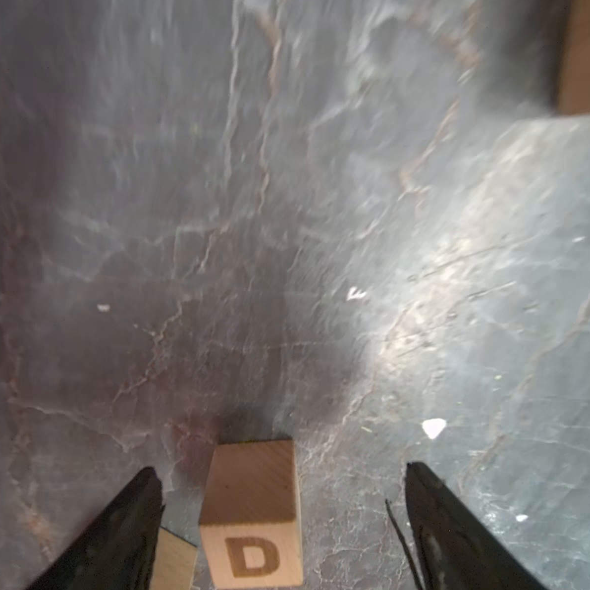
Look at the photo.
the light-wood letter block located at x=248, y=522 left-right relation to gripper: Left.
